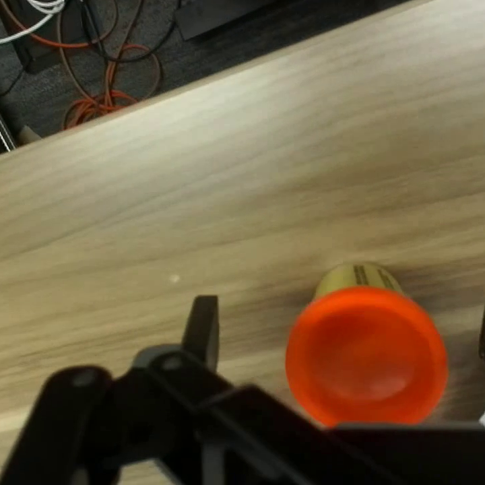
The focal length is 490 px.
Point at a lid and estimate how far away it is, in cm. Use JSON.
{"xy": [366, 349], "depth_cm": 15.8}
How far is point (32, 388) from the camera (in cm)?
24.9
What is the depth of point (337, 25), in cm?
116.1
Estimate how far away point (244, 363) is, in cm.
22.6
